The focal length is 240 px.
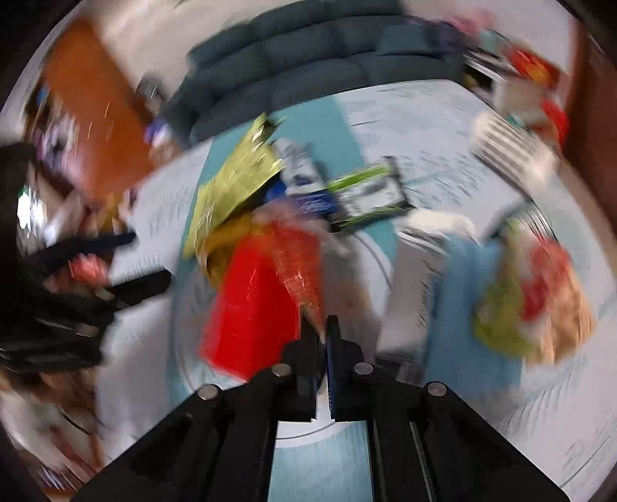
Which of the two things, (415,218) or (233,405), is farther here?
(415,218)

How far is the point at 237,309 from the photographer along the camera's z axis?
120 mm

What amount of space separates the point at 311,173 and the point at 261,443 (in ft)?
0.61

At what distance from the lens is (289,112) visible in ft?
0.97

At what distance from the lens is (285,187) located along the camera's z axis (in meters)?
0.18

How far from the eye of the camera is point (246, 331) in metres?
0.11

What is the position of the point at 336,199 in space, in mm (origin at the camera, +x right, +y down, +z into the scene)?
(15, -52, 183)

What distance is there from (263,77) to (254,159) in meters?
1.65

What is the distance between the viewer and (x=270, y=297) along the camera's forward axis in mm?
126

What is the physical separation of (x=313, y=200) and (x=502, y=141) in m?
0.17

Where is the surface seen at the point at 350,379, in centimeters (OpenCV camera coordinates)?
(1.2, 4.0, 7.5)

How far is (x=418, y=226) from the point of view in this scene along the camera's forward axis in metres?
0.16

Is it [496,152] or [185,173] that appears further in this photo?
[185,173]

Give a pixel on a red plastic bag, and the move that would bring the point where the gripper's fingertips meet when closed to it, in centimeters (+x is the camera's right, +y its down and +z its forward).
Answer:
(266, 286), offset (-2.9, -2.5, -0.2)

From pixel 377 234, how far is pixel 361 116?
6.96 inches

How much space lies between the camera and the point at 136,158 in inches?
58.71

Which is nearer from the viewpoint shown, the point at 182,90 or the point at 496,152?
the point at 496,152

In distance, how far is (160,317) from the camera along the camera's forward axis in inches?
7.30
